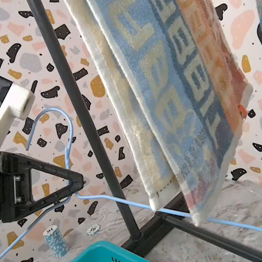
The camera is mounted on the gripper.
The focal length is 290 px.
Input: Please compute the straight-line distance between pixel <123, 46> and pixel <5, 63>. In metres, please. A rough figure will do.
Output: 0.69 m.
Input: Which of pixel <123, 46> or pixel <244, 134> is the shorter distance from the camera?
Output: Pixel <123, 46>.
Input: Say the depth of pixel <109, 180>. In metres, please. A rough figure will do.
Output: 0.57 m.
